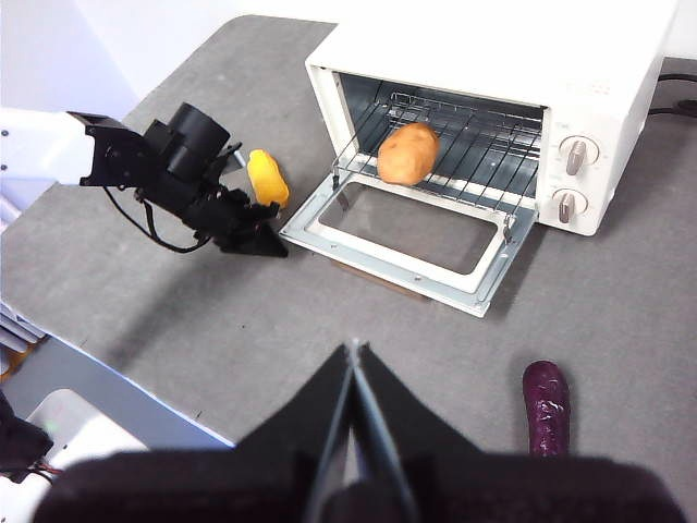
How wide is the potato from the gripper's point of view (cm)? 7.5 cm
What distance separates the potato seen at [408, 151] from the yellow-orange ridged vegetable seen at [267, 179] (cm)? 24.5 cm
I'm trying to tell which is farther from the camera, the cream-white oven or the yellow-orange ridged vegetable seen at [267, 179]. the yellow-orange ridged vegetable
